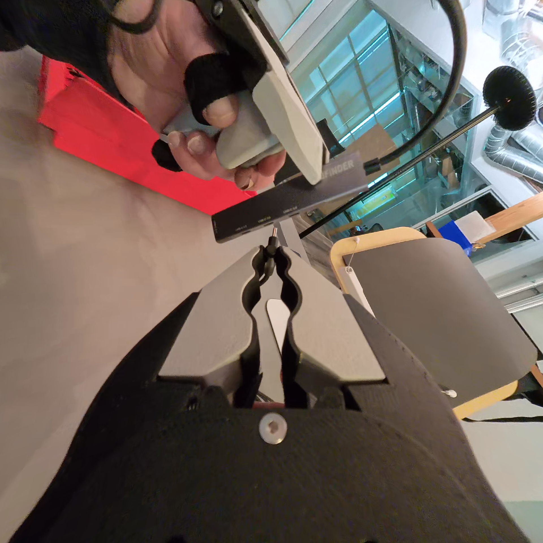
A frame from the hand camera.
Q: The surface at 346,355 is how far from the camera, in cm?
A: 7.0
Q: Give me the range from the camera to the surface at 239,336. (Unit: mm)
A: 75
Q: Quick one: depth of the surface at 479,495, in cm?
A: 4.4
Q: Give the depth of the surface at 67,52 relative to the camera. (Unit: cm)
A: 17.4
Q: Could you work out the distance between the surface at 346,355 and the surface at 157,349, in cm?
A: 5.8
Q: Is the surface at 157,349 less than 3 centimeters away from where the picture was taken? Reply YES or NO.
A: NO
